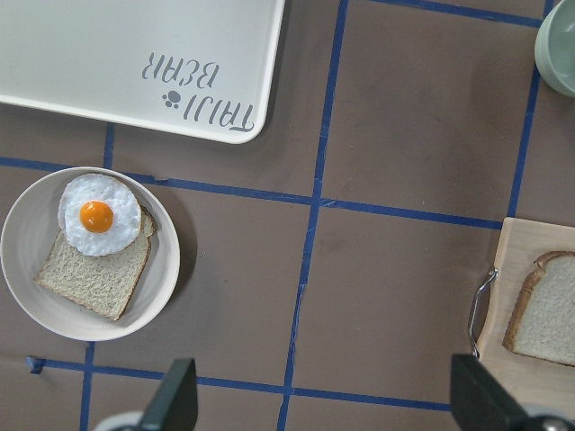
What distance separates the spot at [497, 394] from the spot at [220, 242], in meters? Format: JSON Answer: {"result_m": 0.405}
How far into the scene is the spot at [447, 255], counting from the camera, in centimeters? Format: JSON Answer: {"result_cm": 50.5}
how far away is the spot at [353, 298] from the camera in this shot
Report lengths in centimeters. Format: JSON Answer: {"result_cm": 50.9}
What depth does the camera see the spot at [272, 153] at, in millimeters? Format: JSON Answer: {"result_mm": 486}
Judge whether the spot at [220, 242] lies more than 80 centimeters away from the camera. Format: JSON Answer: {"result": false}
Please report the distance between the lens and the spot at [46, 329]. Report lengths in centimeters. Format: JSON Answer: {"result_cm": 50.4}
